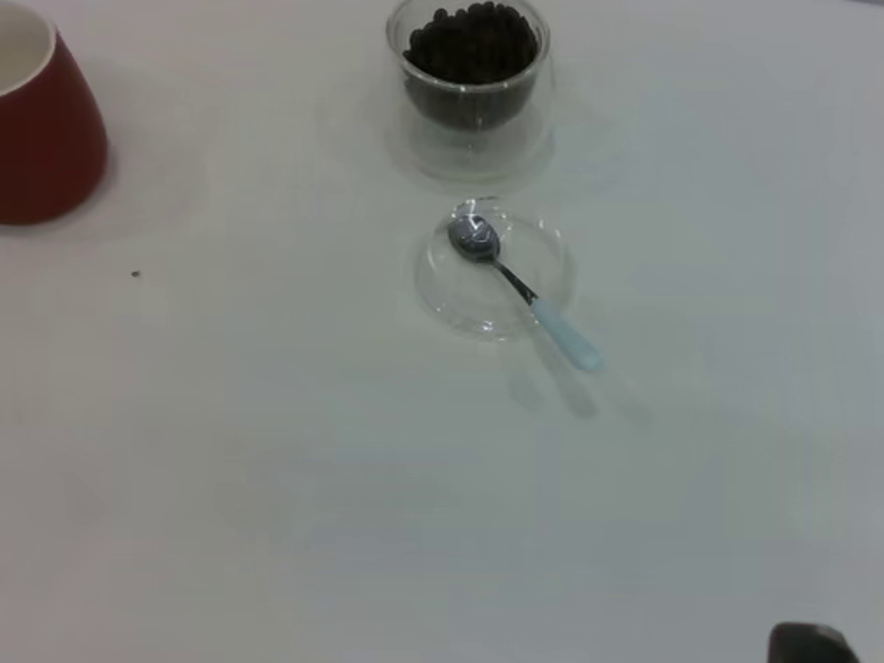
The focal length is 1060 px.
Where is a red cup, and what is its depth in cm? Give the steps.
Pixel: (53, 130)
Edge pixels: (53, 25), (53, 216)
Apparent size = 216 − 25 = 191 px
True size ≈ 10.1 cm
Distance from the camera = focal length × true size ÷ apparent size = 1060 × 10.1 ÷ 191 = 56.1 cm
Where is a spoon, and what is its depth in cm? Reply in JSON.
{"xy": [474, 235], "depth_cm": 58.2}
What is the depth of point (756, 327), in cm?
57.4
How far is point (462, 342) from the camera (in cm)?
55.2
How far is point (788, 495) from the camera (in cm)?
52.2
